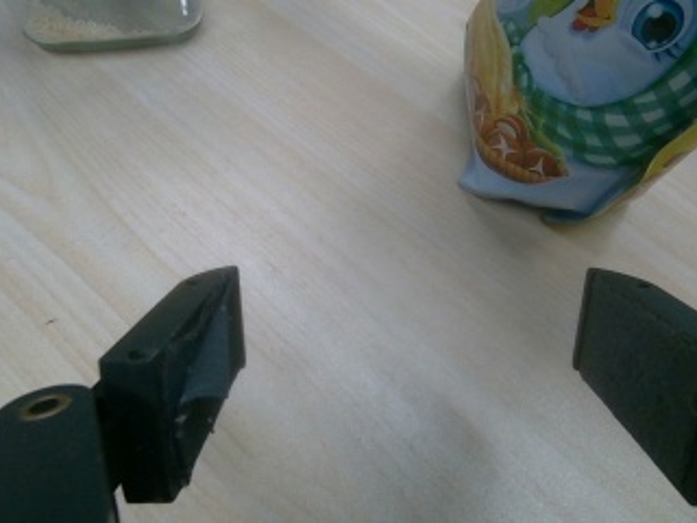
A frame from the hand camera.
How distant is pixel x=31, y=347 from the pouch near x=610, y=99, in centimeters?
17.0 cm.
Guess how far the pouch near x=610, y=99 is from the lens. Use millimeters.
114 mm.
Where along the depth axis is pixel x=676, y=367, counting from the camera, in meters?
0.070 m.
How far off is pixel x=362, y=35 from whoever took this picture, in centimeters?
21.9 cm.
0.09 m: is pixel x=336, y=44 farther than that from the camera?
Yes.
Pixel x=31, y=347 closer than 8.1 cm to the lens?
No.
